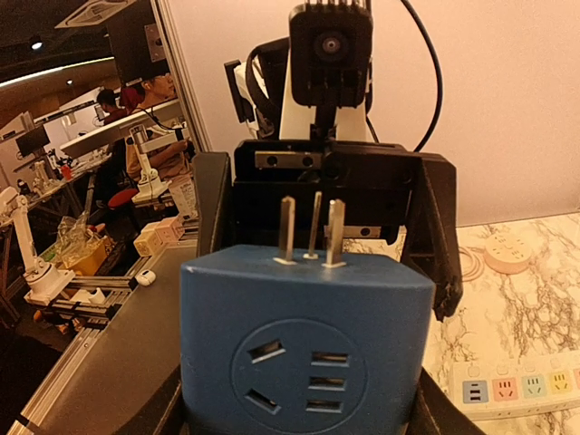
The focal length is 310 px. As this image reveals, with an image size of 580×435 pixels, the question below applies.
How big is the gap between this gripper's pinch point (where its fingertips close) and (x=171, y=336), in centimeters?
54.6

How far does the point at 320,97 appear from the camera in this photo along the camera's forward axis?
0.461 ft

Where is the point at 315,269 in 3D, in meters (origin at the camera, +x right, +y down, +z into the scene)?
(0.008, 0.013, 0.076)

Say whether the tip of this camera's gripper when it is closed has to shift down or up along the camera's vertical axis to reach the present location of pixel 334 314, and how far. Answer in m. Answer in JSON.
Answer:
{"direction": "up", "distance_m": 0.031}

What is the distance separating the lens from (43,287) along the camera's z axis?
721 millimetres

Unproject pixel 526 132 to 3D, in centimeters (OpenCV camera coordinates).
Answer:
(57.9, -19.7, 57.1)

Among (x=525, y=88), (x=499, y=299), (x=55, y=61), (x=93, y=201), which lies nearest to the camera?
(x=499, y=299)

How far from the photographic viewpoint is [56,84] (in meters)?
3.38

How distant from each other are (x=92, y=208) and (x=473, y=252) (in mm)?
3493

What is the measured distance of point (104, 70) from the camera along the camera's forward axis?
386.5 cm

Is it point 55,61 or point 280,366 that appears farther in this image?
point 55,61

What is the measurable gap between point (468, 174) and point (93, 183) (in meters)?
3.49

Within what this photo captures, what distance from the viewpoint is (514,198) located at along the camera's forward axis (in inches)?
25.65

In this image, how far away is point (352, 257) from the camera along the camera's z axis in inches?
3.81

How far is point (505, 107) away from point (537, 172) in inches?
7.91

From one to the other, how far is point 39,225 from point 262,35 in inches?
129.37

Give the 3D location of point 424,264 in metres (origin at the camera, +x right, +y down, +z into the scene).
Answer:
(0.077, 0.026, 0.157)

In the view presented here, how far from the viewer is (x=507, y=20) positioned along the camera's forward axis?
464 millimetres

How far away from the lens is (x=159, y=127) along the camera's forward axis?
0.83m

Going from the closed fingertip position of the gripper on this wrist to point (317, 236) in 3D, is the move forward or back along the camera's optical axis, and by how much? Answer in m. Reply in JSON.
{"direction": "forward", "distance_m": 0.091}

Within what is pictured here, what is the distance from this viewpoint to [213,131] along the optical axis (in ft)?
2.46

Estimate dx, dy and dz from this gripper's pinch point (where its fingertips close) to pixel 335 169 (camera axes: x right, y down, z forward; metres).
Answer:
(0.027, -0.076, 0.072)

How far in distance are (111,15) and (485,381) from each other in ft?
15.64

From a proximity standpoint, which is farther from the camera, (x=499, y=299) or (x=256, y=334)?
(x=499, y=299)

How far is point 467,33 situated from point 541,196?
46.0cm

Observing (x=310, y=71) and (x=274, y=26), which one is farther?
(x=274, y=26)

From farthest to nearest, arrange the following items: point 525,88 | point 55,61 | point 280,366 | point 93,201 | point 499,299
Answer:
point 55,61 → point 93,201 → point 525,88 → point 499,299 → point 280,366
